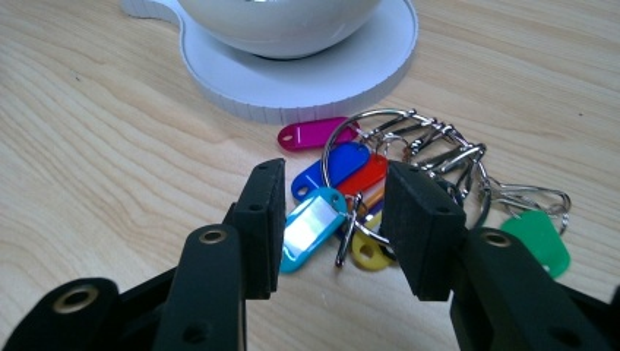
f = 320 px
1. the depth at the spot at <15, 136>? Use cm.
Roughly 21 cm.
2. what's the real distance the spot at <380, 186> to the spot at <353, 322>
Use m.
Roughly 0.07 m.
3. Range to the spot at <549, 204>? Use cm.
Roughly 16 cm.
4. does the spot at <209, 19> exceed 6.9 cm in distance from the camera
Yes.
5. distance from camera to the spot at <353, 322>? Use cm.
Roughly 14 cm.
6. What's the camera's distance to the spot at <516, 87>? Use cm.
Roughly 20 cm.
